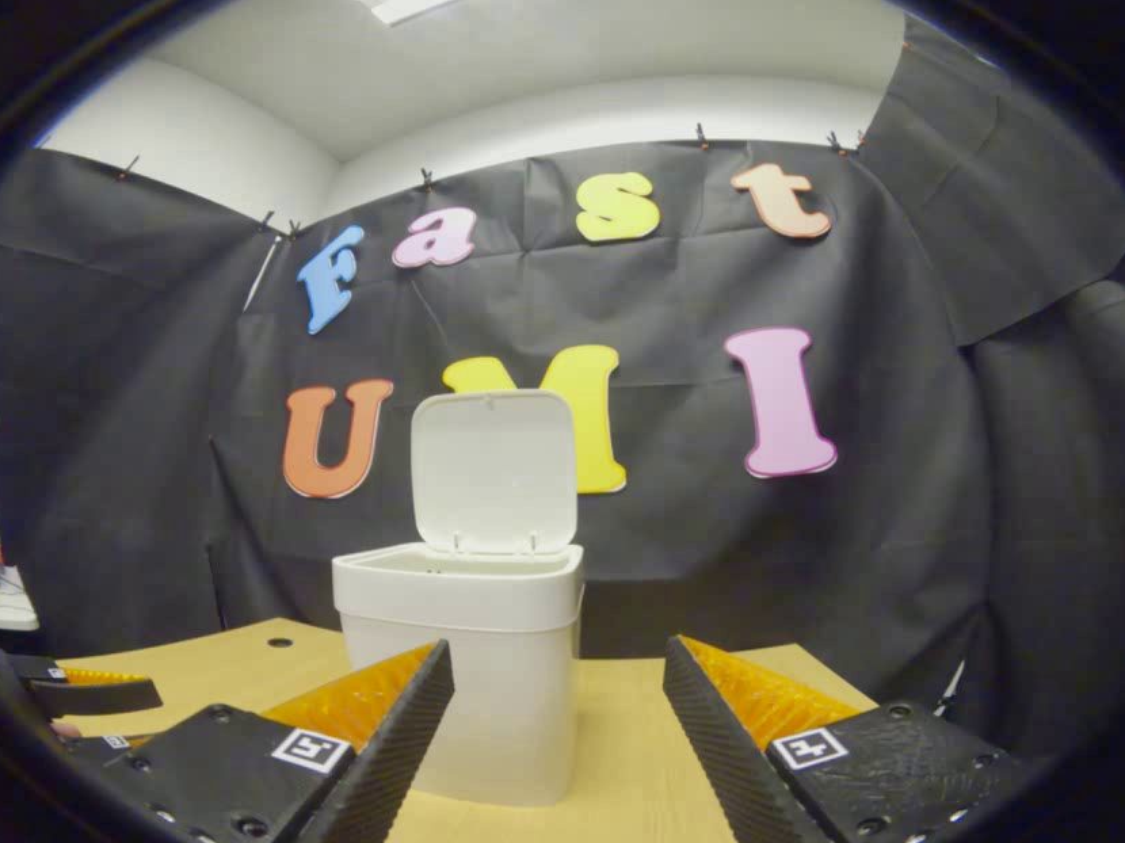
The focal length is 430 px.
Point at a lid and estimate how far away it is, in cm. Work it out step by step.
Position in the image: (492, 438)
Endpoints: (412, 477), (575, 468)
Size in pixels = sqrt((575 - 412)^2 + (477 - 468)^2) = 163 px
True size ≈ 19.2 cm
Distance = focal length * true size / size in pixels = 430 * 19.2 / 163 = 50.7 cm
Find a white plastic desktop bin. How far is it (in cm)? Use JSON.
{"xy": [480, 587], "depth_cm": 29.6}
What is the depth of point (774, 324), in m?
0.694
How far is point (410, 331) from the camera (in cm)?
90.2
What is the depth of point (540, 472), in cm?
47.8
